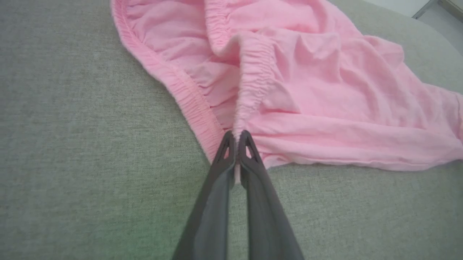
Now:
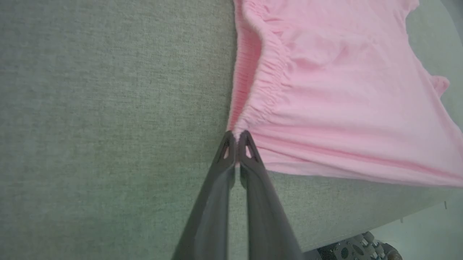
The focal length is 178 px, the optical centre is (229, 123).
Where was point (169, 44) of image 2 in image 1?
[160, 153]
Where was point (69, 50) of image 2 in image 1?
[60, 181]
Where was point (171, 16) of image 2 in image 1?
[162, 123]
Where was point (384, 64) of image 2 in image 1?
[391, 117]
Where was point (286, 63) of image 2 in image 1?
[286, 148]
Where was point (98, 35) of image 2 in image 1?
[88, 159]
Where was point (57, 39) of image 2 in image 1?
[48, 171]
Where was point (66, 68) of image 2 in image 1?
[56, 201]
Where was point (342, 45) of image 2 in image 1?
[341, 111]
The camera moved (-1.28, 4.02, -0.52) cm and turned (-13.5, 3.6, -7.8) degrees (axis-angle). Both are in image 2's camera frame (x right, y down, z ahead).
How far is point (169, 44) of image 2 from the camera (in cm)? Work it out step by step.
In image 1: (160, 153)
Lens distortion: small
Without the rotation = (160, 153) rotated by (13.5, -3.6, 7.8) degrees = (147, 100)
Disparity in y = 100 - 44 = 56 px
Pixels from centre = 100 - 123 = -23 px
Depth = (focal length · move down - pixels from centre · move ahead) / disparity = (178 · 4.02 - (-23) · (-0.52)) / 56 = (715.56 - 11.96) / 56 = 703.6 / 56 = 12.6 cm
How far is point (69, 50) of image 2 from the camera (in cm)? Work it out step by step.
In image 1: (60, 181)
Lens distortion: too large to triangulate
Depth ≈ 10.3 cm
